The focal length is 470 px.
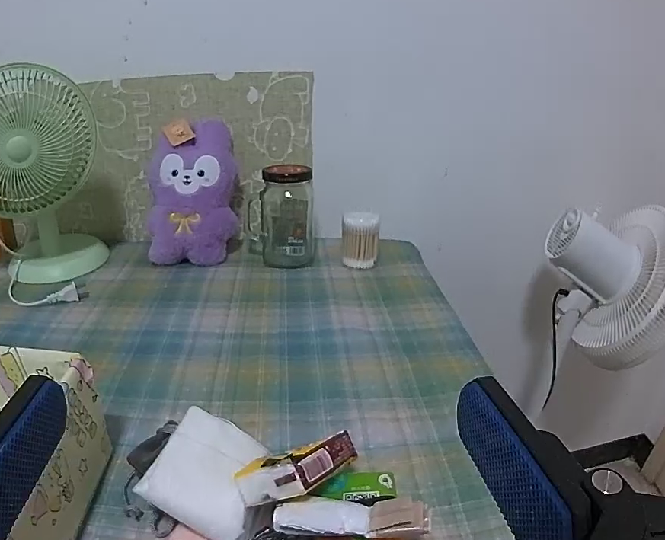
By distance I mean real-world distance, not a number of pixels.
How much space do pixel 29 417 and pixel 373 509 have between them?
22.8 centimetres

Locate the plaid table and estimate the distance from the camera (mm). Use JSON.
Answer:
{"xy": [266, 332], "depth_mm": 517}

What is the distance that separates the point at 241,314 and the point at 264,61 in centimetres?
39.8

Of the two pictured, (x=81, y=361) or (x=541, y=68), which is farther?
(x=541, y=68)

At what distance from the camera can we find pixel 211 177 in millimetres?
659

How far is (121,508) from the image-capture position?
27.8 cm

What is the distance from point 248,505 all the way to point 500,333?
760 millimetres

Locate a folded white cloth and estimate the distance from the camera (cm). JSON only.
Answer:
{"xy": [199, 473], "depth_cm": 26.2}

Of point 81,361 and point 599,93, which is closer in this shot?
point 81,361

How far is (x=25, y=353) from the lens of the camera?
279 mm

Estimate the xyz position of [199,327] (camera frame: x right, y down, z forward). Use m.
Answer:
(-0.152, 0.067, 0.521)

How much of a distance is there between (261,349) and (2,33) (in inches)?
27.41

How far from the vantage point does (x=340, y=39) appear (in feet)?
2.206

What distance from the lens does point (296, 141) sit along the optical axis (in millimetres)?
731

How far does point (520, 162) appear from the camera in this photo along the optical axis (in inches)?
30.71

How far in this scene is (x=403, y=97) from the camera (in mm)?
719

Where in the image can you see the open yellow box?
(53, 473)

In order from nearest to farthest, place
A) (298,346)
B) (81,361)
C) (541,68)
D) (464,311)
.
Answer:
(81,361), (298,346), (541,68), (464,311)

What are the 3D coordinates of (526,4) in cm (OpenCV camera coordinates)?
(35.6, -44.8, 67.1)

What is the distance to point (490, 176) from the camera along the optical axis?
784 millimetres
